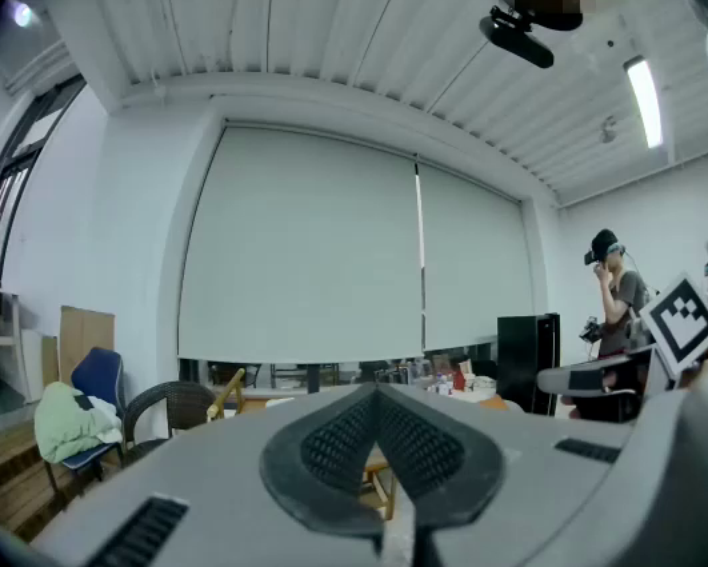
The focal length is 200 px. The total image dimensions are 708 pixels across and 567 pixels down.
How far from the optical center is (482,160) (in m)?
1.81

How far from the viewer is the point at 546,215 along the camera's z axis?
2225 mm

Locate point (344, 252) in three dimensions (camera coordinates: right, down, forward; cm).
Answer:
(-7.0, -22.4, 146.6)

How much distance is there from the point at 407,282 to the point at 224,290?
1317mm

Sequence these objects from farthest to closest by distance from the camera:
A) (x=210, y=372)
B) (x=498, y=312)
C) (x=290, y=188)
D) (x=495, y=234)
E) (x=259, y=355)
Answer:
(x=495, y=234)
(x=498, y=312)
(x=210, y=372)
(x=290, y=188)
(x=259, y=355)

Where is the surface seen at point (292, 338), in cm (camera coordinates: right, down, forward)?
(-40.3, 35.6, 128.1)

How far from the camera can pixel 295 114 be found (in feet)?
4.61

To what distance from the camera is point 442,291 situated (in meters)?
1.66

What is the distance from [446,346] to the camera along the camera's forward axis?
1.59m

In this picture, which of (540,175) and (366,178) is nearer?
(366,178)

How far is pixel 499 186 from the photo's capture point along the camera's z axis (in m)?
2.12

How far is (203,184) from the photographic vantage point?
1.25 metres

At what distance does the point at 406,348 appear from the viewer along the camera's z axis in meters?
1.48

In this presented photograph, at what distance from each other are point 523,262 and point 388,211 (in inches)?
80.47

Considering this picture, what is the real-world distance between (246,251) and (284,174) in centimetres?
67.0

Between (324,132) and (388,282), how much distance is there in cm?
144.3

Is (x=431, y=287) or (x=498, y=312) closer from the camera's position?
(x=431, y=287)

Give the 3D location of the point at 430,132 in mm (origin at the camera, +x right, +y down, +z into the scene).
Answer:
(710, -1480, 1618)

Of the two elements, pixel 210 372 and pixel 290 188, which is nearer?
pixel 290 188

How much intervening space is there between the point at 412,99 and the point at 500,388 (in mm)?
2798

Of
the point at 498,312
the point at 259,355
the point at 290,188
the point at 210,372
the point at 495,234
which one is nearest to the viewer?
the point at 259,355

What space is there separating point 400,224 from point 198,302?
160.5 centimetres

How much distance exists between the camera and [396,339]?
1.47 meters
